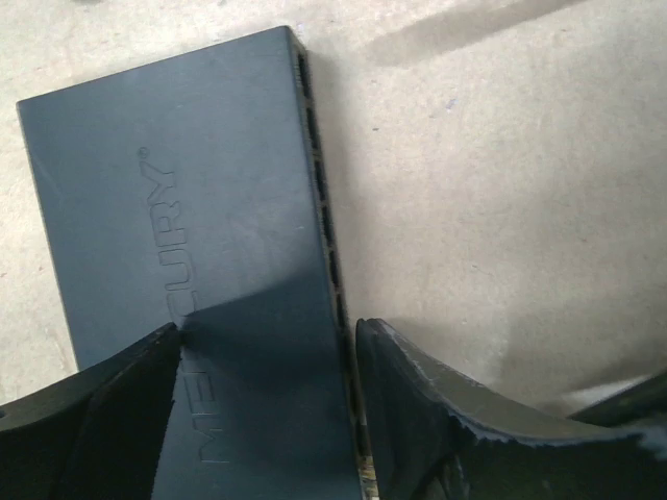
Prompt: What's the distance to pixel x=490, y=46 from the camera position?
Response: About 13.6 cm from the camera.

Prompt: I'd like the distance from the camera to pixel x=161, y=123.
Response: 13.2 cm, roughly.

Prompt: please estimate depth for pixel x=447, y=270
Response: About 14.9 cm.

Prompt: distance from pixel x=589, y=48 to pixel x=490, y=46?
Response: Around 2.6 cm, point to point.

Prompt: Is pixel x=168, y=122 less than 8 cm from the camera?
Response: nope

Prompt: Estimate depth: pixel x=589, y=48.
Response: 13.1 cm or so.

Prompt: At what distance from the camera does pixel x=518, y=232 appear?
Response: Maybe 14.3 cm.

